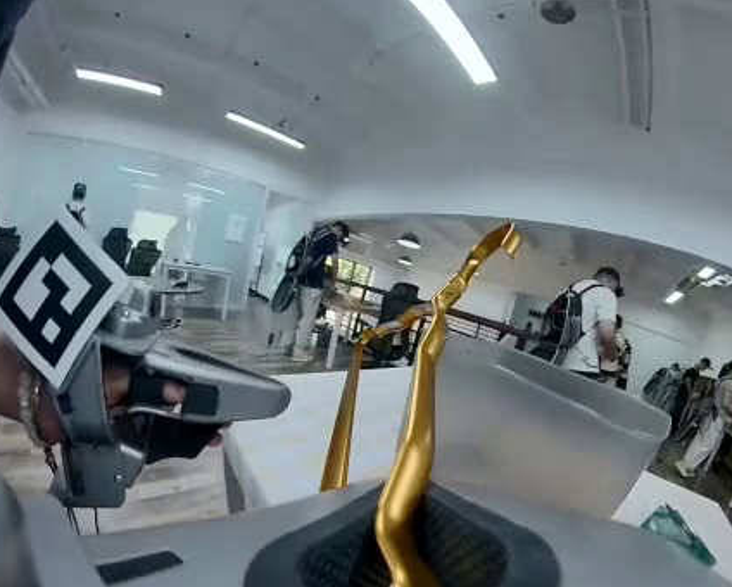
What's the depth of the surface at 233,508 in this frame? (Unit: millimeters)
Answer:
about 611 millimeters
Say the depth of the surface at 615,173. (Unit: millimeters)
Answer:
about 2099 millimeters
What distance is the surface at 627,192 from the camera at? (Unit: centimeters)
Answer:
about 199.4 centimeters
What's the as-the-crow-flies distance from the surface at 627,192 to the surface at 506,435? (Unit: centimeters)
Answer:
about 342.1 centimeters
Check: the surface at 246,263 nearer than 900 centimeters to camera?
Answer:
yes
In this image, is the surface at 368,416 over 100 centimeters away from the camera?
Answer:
no
